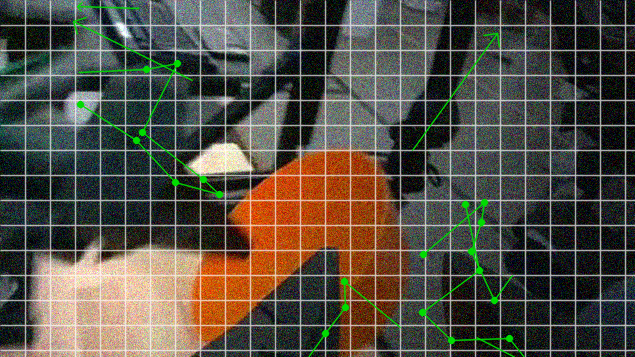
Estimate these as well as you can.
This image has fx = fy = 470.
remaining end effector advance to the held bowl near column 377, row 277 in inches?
3.2
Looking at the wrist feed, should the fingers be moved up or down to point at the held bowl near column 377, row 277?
down
